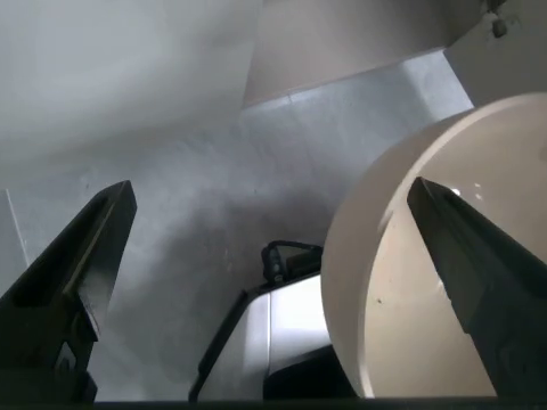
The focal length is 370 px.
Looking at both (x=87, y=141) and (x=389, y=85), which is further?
(x=389, y=85)

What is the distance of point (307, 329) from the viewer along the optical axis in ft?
1.624

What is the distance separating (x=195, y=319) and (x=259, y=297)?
0.257m

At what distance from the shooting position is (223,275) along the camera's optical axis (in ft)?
2.256

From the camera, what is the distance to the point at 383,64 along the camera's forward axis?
610 mm

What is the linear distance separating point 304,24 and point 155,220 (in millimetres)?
415

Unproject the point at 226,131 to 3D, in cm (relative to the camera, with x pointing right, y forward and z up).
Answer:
(-9.0, 69.8, 13.9)

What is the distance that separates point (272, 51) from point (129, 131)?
9.94 inches

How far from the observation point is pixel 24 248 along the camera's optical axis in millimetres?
621

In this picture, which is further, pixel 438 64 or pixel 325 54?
pixel 438 64

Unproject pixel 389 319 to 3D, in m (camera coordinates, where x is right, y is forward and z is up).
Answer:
(0.058, 0.191, -0.058)

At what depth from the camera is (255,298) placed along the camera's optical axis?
0.473 metres

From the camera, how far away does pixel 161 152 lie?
67.4 centimetres

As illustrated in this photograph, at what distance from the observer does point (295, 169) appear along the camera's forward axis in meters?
0.718

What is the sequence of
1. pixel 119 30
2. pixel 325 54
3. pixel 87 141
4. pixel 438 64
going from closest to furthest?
pixel 119 30
pixel 87 141
pixel 325 54
pixel 438 64

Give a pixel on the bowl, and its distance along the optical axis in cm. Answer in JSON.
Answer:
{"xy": [383, 284], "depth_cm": 18.9}

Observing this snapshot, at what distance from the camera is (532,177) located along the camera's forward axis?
0.569 feet

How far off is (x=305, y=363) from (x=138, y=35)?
43.7 centimetres
